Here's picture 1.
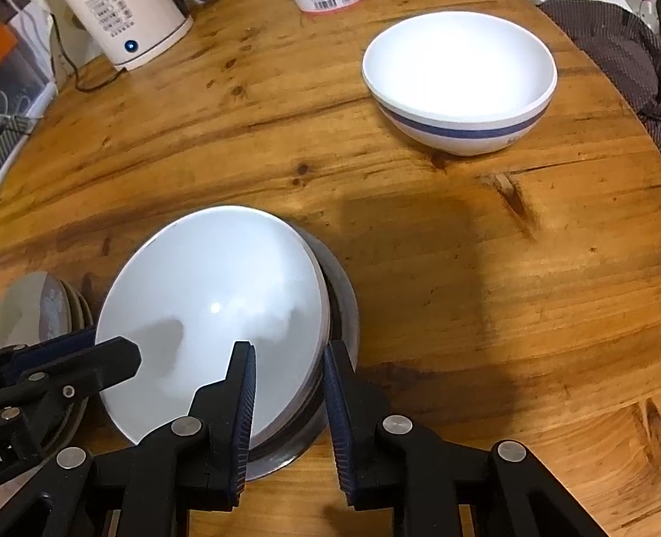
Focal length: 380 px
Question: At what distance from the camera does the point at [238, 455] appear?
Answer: 7.4cm

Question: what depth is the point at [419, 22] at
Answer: 20.2cm

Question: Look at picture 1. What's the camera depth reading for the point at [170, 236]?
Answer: 16.9cm

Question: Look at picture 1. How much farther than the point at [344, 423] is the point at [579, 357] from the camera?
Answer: 6.7cm

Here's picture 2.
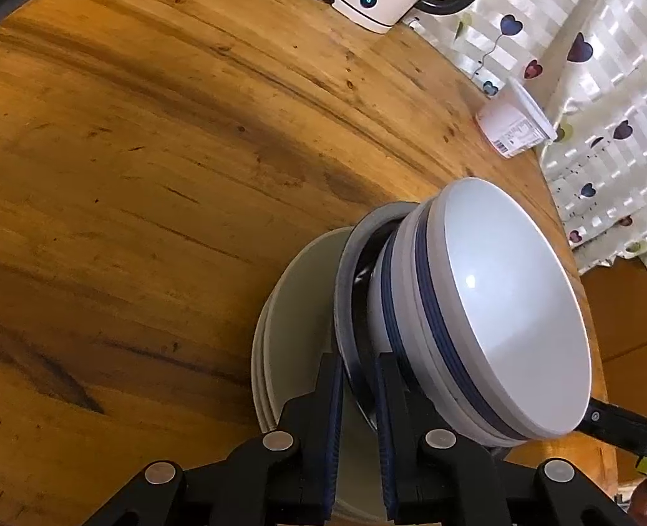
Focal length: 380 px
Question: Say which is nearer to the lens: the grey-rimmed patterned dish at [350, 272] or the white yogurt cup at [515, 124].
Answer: the grey-rimmed patterned dish

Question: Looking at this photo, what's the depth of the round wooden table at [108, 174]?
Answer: 16.2cm

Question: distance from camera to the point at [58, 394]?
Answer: 11.3cm

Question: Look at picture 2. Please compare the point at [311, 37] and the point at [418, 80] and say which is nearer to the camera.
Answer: the point at [311, 37]

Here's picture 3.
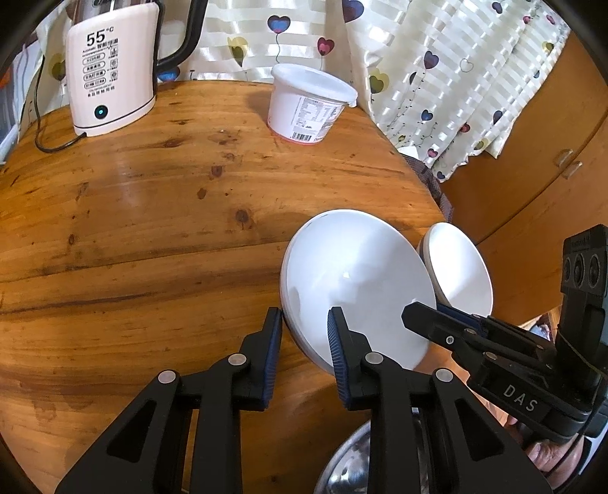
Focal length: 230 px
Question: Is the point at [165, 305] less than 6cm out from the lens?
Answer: nope

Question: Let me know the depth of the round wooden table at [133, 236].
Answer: 16.1cm

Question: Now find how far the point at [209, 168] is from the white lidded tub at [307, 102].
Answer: 13.7cm

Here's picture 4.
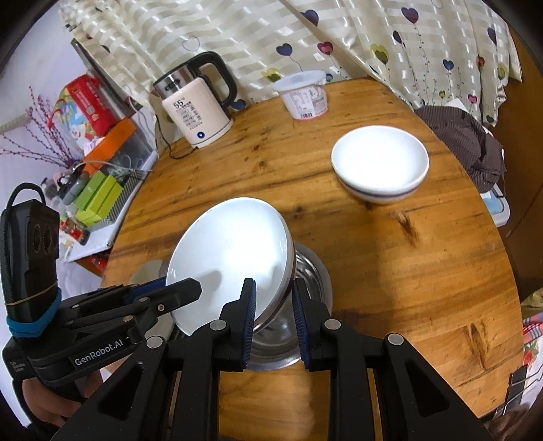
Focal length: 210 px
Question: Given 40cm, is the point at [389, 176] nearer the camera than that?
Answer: yep

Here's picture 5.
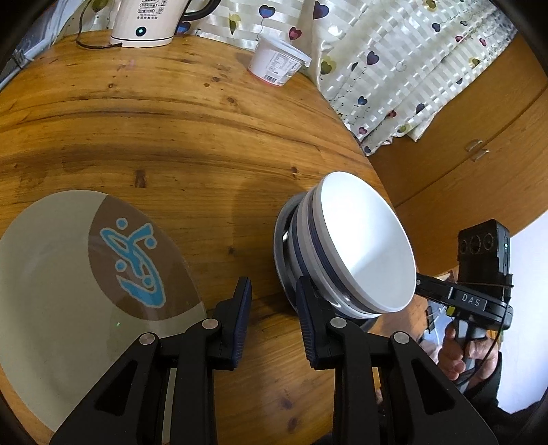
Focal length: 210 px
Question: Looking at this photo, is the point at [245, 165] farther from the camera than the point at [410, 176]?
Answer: nope

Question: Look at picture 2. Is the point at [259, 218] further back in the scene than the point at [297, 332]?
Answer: yep

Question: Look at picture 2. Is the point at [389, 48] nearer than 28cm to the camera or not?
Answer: nope

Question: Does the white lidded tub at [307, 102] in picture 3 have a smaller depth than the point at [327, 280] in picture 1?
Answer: nope

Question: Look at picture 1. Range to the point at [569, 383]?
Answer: 14.7cm

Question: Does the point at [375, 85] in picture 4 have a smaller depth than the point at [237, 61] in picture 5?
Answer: nope

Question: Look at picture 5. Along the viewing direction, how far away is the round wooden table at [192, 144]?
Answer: 18.5cm

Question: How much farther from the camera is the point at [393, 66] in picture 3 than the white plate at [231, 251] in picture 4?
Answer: 21.6cm

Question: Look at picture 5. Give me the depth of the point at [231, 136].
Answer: 21.8cm

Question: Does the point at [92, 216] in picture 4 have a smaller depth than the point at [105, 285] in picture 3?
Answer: nope

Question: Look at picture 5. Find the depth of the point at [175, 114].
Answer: 19.0cm

